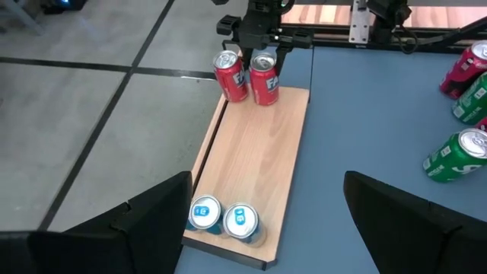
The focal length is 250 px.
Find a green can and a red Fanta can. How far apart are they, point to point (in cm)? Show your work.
Green can: at (460, 156), depth ≈ 41.2 cm
Red Fanta can: at (264, 79), depth ≈ 52.1 cm
Gap in the image plane ≈ 36.0 cm
Depth gap = 52.1 - 41.2 = 10.9 cm
Total distance = sqrt(gap in the image plane^2 + depth gap^2) = sqrt(36.0^2 + 10.9^2) = 37.6 cm
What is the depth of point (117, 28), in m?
2.38
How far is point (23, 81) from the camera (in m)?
2.29
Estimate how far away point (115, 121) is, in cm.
186.8
